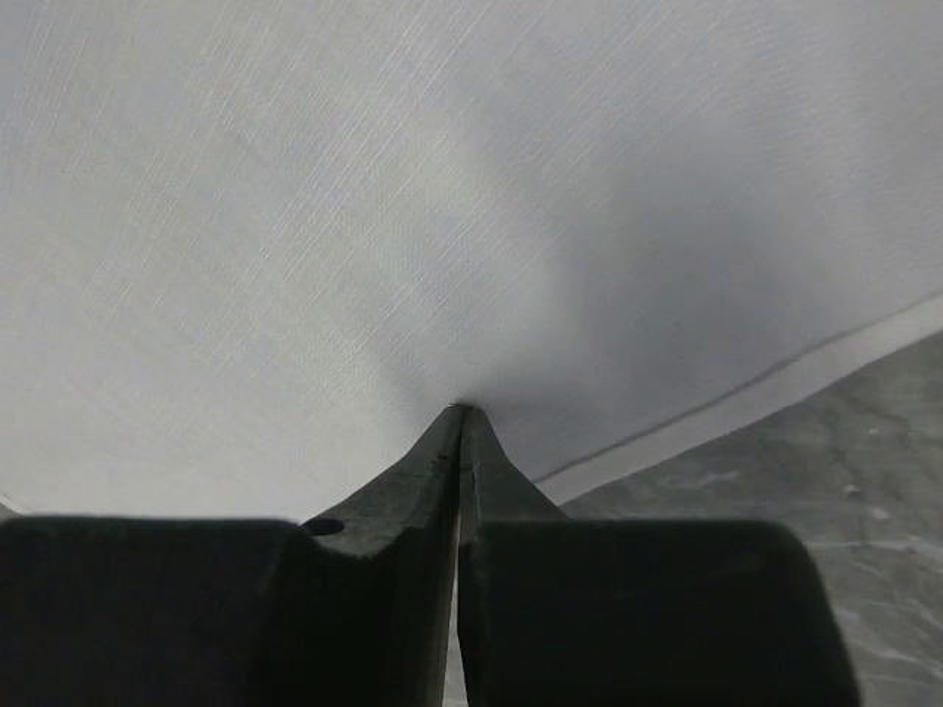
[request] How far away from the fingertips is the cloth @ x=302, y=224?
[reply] I estimate 2.4 in.
